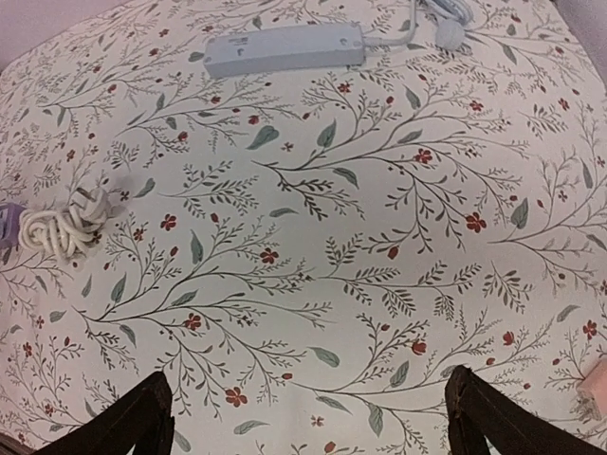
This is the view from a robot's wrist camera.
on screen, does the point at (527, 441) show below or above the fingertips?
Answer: below
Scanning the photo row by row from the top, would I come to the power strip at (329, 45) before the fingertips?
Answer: yes
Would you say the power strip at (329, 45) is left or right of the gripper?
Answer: right
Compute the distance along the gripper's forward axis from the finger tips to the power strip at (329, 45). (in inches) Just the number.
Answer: 10.9
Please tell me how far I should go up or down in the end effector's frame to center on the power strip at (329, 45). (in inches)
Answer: 5.1 up
